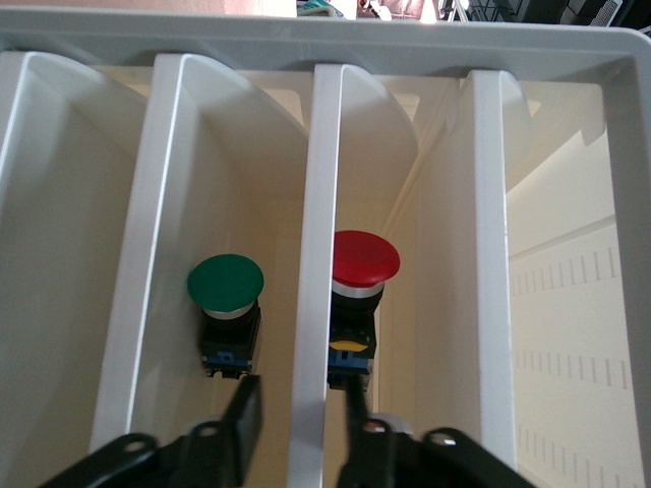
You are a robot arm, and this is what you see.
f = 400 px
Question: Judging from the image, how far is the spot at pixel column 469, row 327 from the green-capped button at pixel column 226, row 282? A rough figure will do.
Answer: 12 cm

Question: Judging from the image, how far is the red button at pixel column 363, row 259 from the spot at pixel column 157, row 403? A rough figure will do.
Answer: 11 cm

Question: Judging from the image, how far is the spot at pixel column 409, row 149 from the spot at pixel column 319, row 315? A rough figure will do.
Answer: 13 cm

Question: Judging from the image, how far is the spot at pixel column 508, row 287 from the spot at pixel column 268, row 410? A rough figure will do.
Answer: 20 cm

